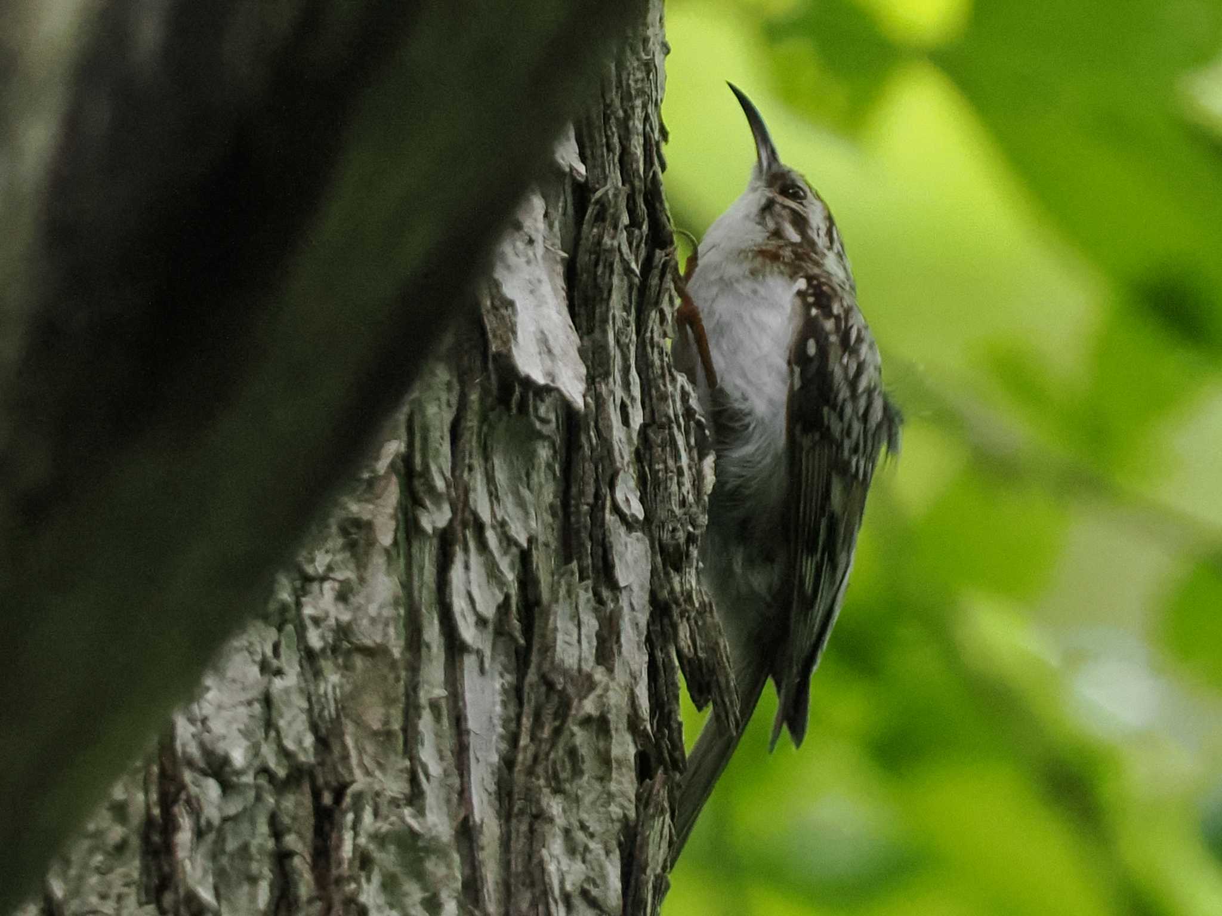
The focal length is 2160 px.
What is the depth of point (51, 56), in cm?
14.9
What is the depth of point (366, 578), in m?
0.233
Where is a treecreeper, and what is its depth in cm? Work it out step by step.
Location: (776, 438)
Edge pixels: (672, 854), (746, 96)
Size in pixels = √((746 - 672)² + (854 - 96)²) = 762 px
True size ≈ 12.3 cm
Distance = focal length · true size / size in pixels = 2160 · 12.3 / 762 = 34.9 cm
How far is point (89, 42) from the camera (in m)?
0.149
